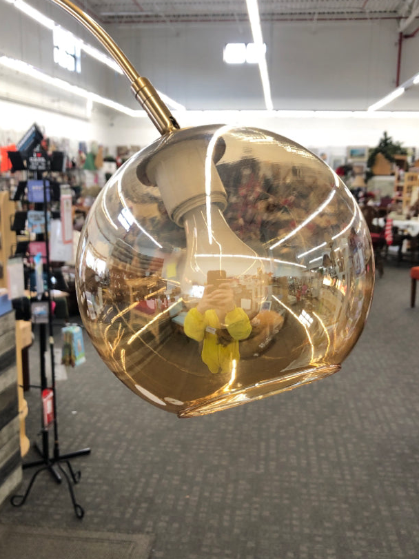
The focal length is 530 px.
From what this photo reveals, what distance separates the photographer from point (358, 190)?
1277 centimetres

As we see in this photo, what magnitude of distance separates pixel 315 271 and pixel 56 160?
3.00 metres

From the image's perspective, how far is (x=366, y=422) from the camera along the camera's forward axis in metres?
3.88

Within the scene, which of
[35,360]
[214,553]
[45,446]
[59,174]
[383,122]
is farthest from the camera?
[383,122]

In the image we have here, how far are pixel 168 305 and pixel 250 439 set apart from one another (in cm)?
338

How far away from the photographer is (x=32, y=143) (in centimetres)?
311

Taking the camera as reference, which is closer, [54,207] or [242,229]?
[242,229]

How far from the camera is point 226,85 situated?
48.6 feet

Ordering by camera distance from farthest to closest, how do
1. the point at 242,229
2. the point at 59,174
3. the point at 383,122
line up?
the point at 383,122
the point at 59,174
the point at 242,229

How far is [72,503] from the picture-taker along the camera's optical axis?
9.33 feet

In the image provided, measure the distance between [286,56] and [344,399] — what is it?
12.4m

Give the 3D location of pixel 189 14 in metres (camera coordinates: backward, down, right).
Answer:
(-13.80, -6.84, -0.51)

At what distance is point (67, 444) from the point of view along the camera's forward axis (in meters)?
3.51

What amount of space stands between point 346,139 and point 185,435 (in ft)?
43.8

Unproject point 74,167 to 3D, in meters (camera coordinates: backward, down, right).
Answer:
(-12.09, -2.55, -3.06)

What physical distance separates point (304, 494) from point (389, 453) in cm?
79

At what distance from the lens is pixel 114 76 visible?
1541cm

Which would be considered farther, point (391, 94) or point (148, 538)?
point (391, 94)

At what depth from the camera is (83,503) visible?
9.44 ft

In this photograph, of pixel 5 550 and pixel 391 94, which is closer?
pixel 5 550

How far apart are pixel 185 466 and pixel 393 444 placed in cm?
143

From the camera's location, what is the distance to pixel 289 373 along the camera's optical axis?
0.49 meters

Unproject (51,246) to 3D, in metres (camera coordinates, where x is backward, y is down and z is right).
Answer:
(-3.56, -0.22, -1.06)
